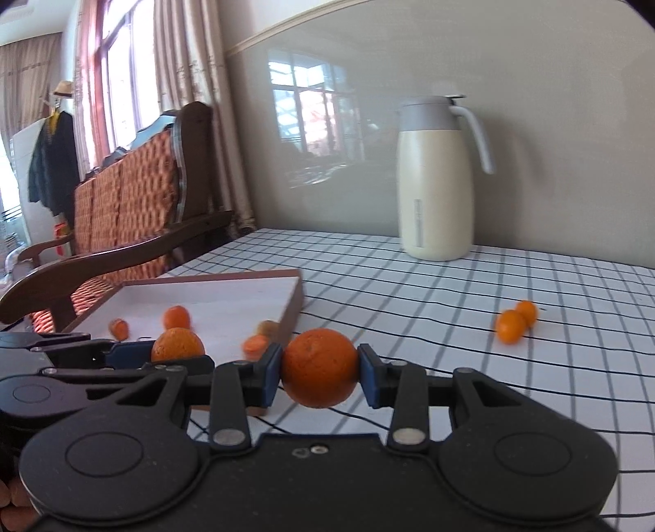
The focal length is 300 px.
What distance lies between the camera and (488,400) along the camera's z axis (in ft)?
0.244

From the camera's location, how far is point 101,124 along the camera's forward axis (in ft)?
4.942

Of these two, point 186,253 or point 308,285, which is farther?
point 186,253

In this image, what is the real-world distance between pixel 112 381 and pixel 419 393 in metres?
0.128

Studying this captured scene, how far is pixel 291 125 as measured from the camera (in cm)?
70.3

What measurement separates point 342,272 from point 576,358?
0.371 m

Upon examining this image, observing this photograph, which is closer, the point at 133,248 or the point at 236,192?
the point at 133,248

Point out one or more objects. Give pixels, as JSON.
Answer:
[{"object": "box", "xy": [296, 305]}]

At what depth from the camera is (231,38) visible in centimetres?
68.1

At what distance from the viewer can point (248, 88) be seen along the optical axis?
72.1cm

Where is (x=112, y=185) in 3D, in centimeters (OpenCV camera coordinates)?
(-90.3, -39.7, 104.9)

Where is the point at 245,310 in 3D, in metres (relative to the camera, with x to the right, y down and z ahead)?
(-0.105, 0.044, 0.411)

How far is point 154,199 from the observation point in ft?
2.590

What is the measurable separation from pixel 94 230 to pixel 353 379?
1.682 m

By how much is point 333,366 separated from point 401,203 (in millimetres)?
432

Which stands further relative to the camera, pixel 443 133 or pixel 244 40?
pixel 244 40

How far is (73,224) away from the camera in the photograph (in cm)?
175.3

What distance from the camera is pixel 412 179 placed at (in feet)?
1.505
